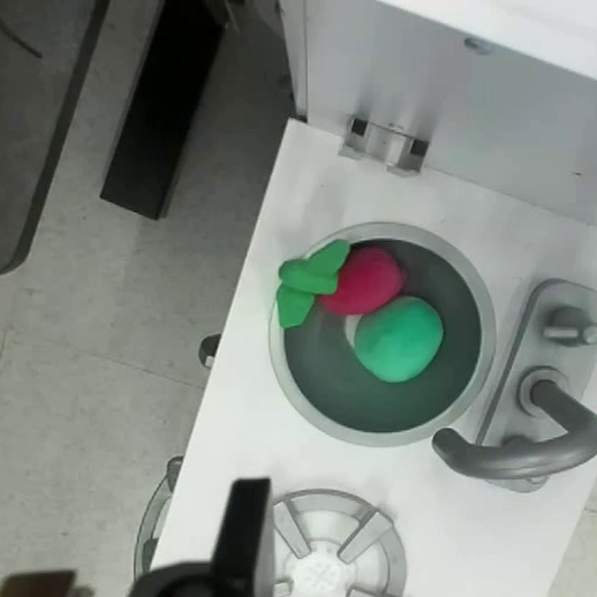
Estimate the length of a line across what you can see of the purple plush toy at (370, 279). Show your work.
Real span ≈ 5.3 cm
Edge pixels: (346, 316), (389, 252)
Span in pixels = √((389 − 346)² + (316 − 252)²) = 77 px
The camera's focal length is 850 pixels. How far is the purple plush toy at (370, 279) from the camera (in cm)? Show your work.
Depth = focal length × real span ÷ span in pixels = 850 × 5.3 ÷ 77 = 58.5 cm
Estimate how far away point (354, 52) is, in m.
0.276
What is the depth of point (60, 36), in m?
0.306
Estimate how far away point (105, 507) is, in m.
1.085
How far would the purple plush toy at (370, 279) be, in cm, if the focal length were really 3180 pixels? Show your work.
Depth = focal length × real span ÷ span in pixels = 3180 × 5.3 ÷ 77 = 218.9 cm
